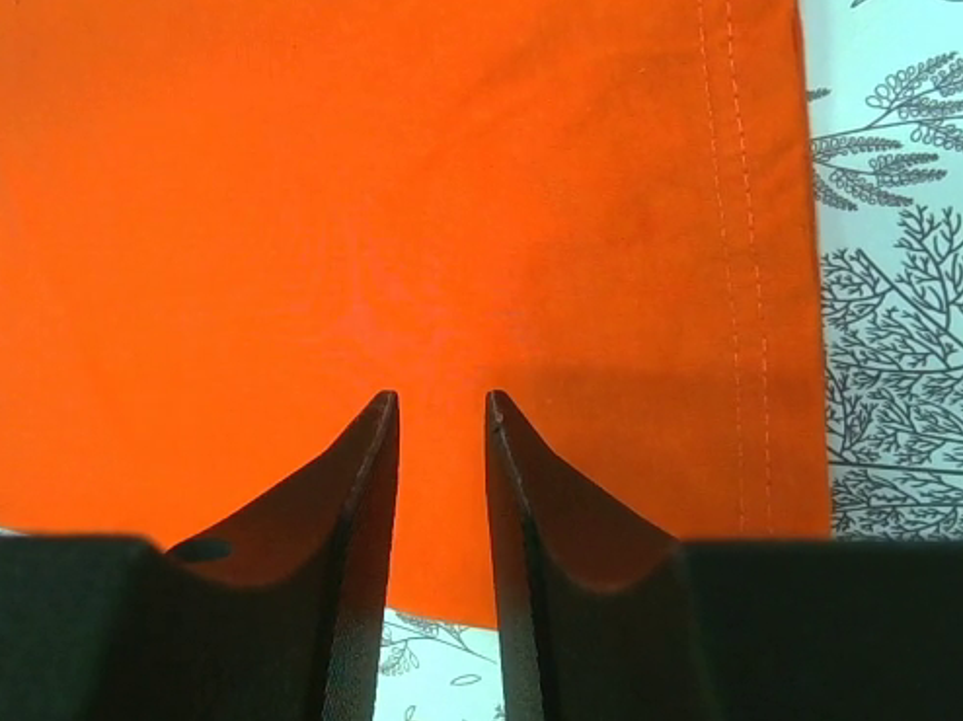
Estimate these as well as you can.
fingers to the orange cloth at pixel x=258, y=129 forward along the gripper's axis (centimeters)	9.9
sideways move to the orange cloth at pixel x=258, y=129 (centimeters)	left: 5.3
